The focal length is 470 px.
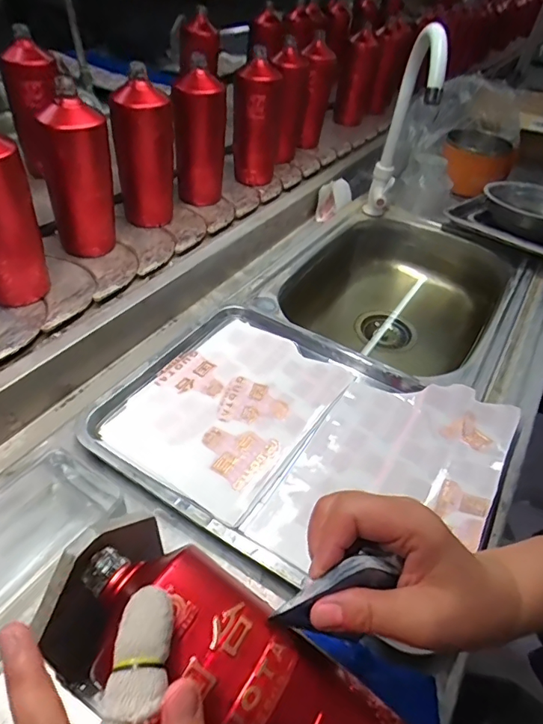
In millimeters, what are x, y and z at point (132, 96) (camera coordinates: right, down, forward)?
(-187, -358, 634)

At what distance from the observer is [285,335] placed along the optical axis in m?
0.61

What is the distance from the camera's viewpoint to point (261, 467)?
469 mm

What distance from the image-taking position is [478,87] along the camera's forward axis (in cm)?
110.1

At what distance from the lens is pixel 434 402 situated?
540 millimetres

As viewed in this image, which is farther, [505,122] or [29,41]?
[505,122]

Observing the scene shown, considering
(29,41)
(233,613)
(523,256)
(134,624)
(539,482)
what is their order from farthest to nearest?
(539,482)
(523,256)
(29,41)
(233,613)
(134,624)

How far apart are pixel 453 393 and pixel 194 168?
0.56 m

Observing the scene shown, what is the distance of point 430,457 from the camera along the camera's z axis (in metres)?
0.49

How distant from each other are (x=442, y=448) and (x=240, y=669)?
340mm

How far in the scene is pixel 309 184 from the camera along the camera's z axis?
2.909ft

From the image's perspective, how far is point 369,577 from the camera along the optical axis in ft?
0.83

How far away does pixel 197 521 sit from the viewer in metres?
0.41

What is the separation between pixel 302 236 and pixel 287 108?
0.24 metres

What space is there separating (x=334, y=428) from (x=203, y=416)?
0.14 meters

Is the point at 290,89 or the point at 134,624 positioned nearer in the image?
the point at 134,624

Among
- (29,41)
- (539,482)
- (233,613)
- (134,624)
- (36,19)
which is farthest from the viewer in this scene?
(36,19)

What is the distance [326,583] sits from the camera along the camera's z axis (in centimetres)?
25.0

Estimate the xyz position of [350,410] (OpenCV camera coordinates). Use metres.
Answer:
(0.089, 0.055, 0.532)

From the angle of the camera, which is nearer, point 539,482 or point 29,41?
point 29,41

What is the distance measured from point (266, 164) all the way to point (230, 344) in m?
0.47

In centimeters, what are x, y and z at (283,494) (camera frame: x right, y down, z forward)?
(1.1, 12.6, 44.6)

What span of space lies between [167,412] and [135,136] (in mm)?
407
